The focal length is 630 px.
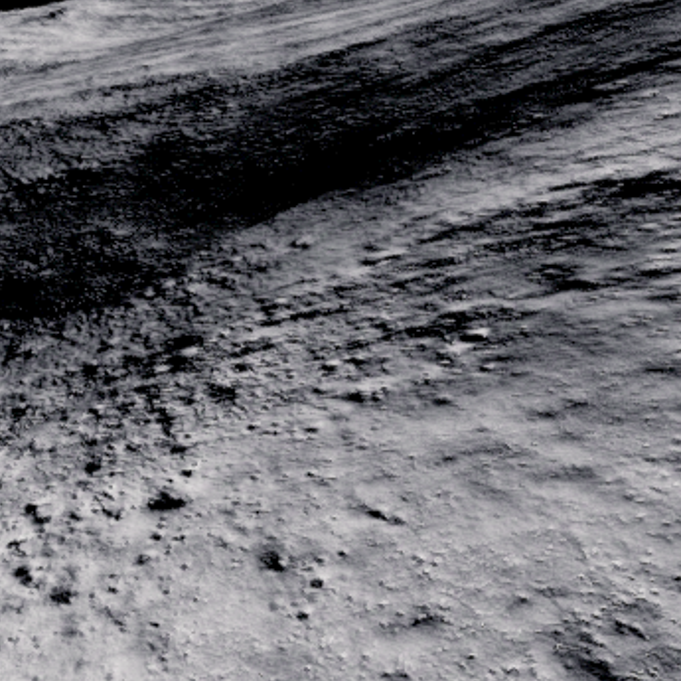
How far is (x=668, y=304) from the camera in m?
15.0

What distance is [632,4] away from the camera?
48.6 m

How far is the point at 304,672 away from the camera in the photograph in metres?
8.81

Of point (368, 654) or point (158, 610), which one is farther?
point (158, 610)

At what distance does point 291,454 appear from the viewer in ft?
50.1

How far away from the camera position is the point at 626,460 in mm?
10625

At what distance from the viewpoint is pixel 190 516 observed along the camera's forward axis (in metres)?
14.3

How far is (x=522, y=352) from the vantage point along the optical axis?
51.1ft

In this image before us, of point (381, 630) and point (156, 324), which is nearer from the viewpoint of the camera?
point (381, 630)

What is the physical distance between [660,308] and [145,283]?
3241cm

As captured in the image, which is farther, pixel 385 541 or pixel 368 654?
pixel 385 541

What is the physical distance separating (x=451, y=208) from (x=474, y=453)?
19012mm

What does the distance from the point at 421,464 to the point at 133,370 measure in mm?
19010

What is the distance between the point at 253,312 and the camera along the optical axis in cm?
2844

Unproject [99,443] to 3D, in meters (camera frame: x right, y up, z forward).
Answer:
(-8.28, -3.61, 21.63)

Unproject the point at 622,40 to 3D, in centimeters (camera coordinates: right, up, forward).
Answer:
(1802, 1892, 4168)

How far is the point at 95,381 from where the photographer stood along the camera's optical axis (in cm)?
2894

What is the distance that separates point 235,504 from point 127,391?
13.5m

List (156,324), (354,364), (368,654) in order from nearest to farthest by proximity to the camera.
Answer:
(368,654), (354,364), (156,324)

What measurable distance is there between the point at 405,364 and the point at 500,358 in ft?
9.27

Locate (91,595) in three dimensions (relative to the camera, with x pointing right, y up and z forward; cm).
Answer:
(-515, -531, 1276)

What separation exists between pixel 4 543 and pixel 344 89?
51.8 m

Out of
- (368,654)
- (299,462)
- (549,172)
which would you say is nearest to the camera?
(368,654)
